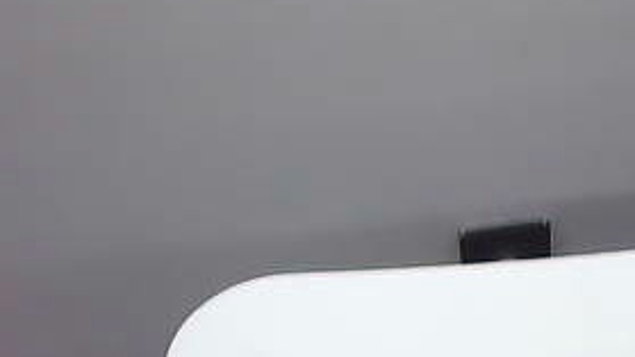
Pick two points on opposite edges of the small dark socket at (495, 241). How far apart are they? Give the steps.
Physical span: about 8.7 cm
Edges: (457, 244), (551, 238)
Apparent span = sqrt((551 - 457)^2 + (244 - 238)^2) = 94 px
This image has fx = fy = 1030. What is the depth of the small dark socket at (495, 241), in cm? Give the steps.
Distance from the camera = focal length * physical span / apparent span = 1030 * 8.7 / 94 = 95.3 cm
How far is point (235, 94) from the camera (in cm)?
83.2
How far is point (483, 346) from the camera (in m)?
0.480
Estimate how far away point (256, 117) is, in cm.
84.7
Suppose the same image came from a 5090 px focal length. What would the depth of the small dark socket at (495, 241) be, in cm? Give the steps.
Distance from the camera = focal length * physical span / apparent span = 5090 * 8.7 / 94 = 471.1 cm
